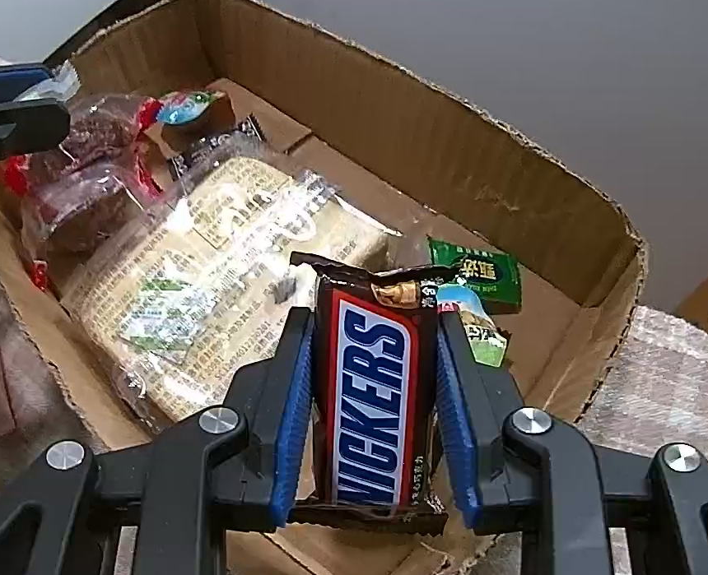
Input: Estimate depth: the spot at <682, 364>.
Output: 7.8 inches
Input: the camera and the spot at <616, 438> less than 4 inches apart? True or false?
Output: false
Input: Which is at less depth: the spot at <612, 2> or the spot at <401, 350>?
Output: the spot at <401, 350>
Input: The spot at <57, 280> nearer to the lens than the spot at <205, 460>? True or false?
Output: false
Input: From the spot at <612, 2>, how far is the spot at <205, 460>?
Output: 23.0 inches
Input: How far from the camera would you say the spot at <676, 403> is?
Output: 7.5 inches
